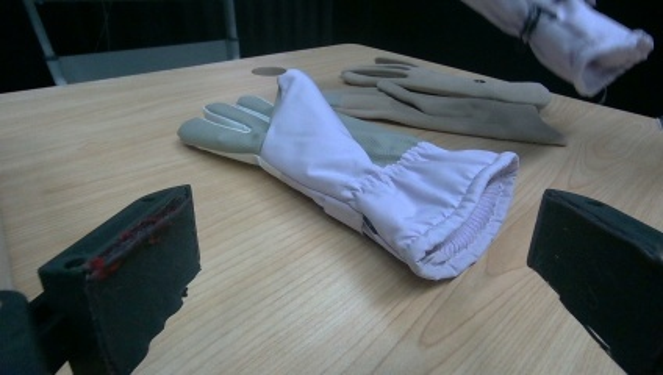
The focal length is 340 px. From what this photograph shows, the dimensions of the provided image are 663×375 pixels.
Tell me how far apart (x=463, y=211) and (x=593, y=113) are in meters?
0.325

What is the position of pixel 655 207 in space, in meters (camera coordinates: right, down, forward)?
(0.226, 0.014, 0.233)

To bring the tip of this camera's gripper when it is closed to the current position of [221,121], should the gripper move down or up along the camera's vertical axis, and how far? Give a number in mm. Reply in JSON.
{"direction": "up", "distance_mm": 59}

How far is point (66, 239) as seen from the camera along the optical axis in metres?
0.182

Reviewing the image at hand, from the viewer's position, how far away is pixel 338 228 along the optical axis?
0.654 feet

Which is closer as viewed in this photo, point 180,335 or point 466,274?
point 180,335

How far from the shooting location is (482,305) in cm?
15.8

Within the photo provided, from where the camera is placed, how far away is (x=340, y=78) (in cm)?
45.7

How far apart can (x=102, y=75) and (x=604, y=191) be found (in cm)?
140.2

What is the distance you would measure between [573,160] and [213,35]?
1.273 meters

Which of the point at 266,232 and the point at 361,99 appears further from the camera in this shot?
the point at 361,99

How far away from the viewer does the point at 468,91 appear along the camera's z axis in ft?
1.292

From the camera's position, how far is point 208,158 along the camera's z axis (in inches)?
10.33

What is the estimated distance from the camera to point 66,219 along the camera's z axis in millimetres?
196

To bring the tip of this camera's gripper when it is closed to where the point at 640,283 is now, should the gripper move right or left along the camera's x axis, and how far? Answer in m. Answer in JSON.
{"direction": "right", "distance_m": 0.047}

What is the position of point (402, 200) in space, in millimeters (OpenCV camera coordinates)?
(38, 7, 178)

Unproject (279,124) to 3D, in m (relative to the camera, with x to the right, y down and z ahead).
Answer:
(-0.034, -0.042, 0.226)

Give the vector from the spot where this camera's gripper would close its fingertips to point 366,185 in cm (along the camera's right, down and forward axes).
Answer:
(0.9, -0.8, 7.2)

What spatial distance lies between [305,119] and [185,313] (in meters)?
0.133

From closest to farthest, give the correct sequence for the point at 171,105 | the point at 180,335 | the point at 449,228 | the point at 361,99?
the point at 180,335 → the point at 449,228 → the point at 171,105 → the point at 361,99

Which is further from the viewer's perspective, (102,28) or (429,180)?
(102,28)

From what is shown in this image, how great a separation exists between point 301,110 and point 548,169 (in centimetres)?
20.4

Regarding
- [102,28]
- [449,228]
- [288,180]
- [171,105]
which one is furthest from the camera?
[102,28]

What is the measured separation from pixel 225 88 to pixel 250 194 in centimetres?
23.3

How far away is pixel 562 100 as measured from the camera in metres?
0.408

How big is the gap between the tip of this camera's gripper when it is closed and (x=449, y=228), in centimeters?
6.9

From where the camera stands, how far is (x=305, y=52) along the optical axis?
1.949 feet
